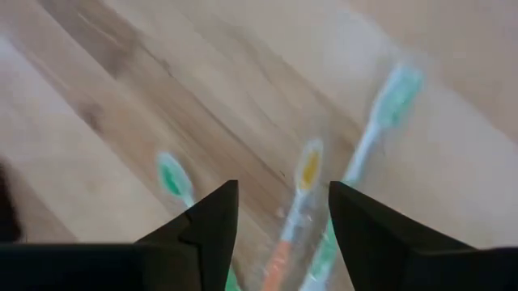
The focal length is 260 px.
Question: Is the target, the toothbrush at <396, 95>, left or right of where the fingers are?
Answer: right

Question: Robot, how far forward along the gripper's axis is the toothbrush at <396, 95> from your fingertips? Measure in millimeters. Leave out the unit.
Answer: 39

